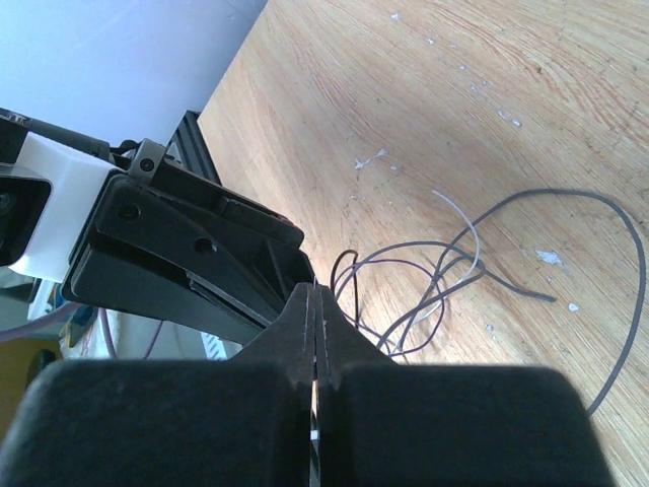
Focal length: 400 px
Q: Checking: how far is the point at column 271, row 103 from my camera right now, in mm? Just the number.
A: 548
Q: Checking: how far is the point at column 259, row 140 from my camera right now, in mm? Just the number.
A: 549
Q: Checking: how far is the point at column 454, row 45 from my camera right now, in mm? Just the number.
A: 352
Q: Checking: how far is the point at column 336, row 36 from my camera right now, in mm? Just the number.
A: 476
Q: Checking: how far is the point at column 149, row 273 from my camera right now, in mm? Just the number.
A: 165
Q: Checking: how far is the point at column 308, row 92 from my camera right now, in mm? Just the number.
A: 491
